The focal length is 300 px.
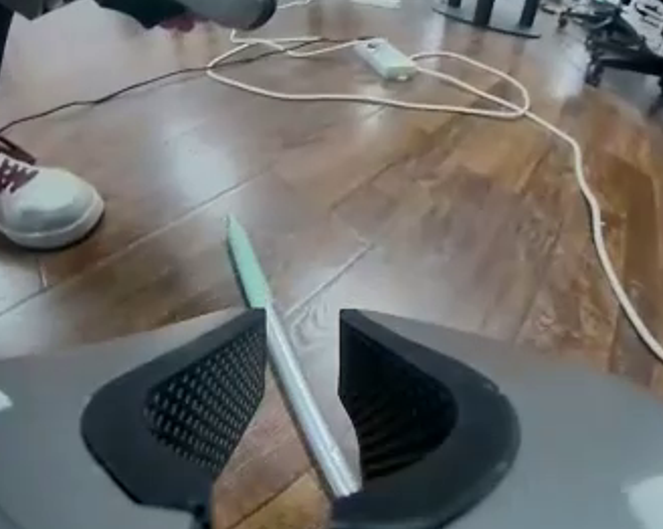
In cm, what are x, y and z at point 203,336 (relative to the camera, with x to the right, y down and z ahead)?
(-4.0, 2.5, 9.6)

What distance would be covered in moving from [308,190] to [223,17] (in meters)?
0.266

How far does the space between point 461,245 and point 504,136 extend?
286mm

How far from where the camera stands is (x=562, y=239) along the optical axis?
34.9 cm

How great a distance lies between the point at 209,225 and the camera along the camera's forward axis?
1.076 feet

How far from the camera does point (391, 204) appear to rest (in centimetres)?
36.6

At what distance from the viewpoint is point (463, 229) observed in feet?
1.148

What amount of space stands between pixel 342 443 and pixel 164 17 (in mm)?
322

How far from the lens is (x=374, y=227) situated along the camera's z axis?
34.5cm

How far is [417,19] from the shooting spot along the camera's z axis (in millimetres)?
938

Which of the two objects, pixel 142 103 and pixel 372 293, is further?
pixel 142 103

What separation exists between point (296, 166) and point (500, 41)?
1.062 m

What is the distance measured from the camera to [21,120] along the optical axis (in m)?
0.406

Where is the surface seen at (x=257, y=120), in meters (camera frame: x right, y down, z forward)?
(-0.122, -0.234, 0.449)

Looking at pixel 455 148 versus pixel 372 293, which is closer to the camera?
pixel 372 293

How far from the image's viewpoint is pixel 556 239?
34.7 cm

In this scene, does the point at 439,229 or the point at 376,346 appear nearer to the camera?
the point at 376,346

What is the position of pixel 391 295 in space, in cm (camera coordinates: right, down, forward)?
(5.7, 3.1, 30.1)

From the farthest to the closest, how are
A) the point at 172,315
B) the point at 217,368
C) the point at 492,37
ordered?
the point at 492,37
the point at 172,315
the point at 217,368

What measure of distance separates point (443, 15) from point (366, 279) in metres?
1.415

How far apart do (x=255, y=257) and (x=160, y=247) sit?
10.8cm

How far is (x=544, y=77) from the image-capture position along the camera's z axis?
668 millimetres

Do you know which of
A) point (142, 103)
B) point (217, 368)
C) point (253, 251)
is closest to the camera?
point (217, 368)
